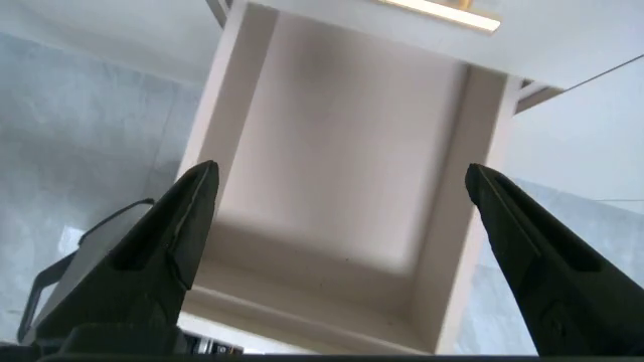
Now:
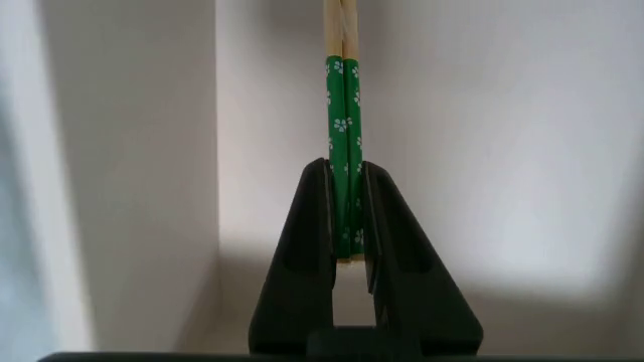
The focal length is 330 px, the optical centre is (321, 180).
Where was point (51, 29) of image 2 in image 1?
[221, 97]
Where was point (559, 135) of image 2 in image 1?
[392, 185]
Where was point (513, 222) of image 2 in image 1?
[371, 225]
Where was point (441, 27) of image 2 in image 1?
[347, 131]
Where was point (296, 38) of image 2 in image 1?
[286, 122]
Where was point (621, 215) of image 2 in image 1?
[417, 228]
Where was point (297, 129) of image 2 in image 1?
[277, 161]
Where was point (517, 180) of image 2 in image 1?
[374, 204]
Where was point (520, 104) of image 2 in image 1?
[376, 169]
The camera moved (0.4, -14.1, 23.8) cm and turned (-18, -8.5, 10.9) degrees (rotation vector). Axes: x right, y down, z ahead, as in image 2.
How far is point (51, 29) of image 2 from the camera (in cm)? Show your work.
Match in image 1: (221, 97)
Lens distortion: small
Without the rotation = (221, 97) rotated by (18, 8.5, -10.9) degrees = (238, -1)
Disparity in x = 238 - 51 = 187 px
Pixels from centre = 238 - 321 = -83 px
Depth = (focal length × move right - pixels from centre × move ahead) / disparity = (330 × 0.4 - (-83) × 23.8) / 187 = (132 - (-1975.4)) / 187 = 2107.4 / 187 = 11.3 cm
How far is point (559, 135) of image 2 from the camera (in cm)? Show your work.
Match in image 1: (392, 185)
Lens distortion: small
Without the rotation = (392, 185) rotated by (18, 8.5, -10.9) degrees = (440, 56)
Disparity in x = 440 - 559 = -119 px
Pixels from centre = 440 - 321 = 119 px
Depth = (focal length × move right - pixels from centre × move ahead) / disparity = (330 × 0.4 - 119 × 23.8) / (-119) = (132 - 2832.2) / (-119) = -2700.2 / (-119) = 22.7 cm
